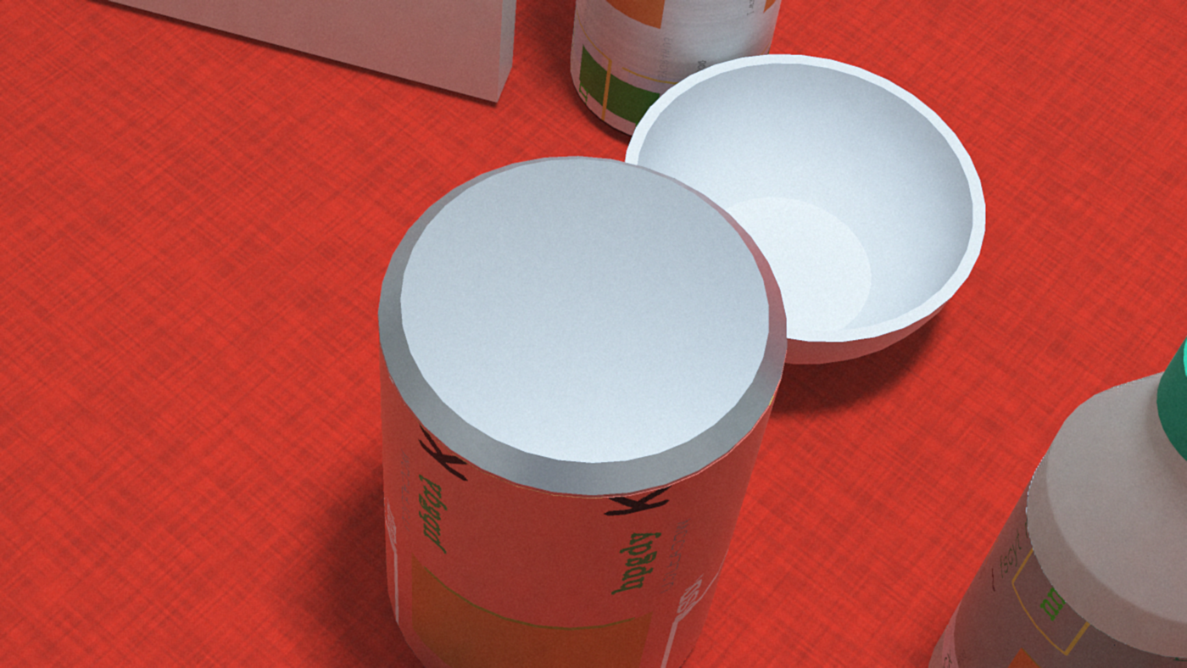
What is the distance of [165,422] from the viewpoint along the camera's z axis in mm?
426

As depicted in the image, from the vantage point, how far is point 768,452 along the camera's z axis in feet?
1.43

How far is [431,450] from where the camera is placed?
1.023 ft

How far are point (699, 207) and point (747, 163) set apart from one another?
14.0 centimetres

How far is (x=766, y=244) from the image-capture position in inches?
18.30

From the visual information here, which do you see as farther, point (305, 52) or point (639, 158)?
point (305, 52)

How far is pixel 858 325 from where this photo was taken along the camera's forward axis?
0.45 metres

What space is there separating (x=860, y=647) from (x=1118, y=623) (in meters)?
0.10

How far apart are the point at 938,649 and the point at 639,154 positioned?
0.14 metres

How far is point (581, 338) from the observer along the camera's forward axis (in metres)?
0.32

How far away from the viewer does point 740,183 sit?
472mm

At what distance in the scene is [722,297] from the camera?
1.061ft

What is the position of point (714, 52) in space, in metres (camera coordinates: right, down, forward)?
(0.031, -0.071, 0.453)

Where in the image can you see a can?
(570, 414)

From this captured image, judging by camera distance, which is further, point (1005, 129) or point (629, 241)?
point (1005, 129)

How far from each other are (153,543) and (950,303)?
8.20 inches

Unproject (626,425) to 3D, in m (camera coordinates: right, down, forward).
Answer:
(0.006, 0.016, 0.307)

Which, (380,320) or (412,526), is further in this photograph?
(412,526)
